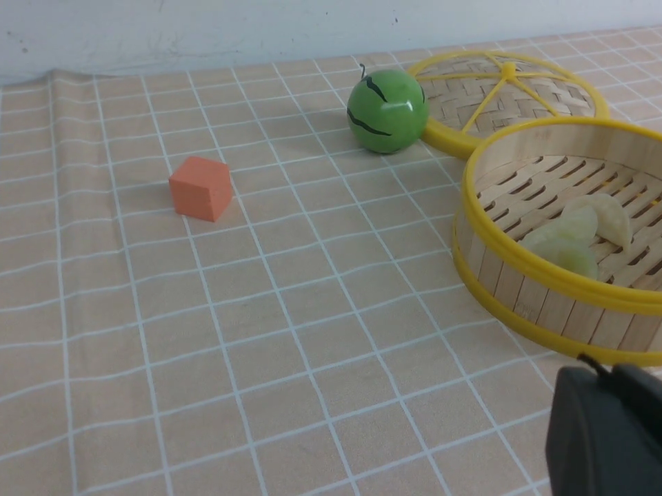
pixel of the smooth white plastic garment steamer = no smooth white plastic garment steamer in this image
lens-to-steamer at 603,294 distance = 15 inches
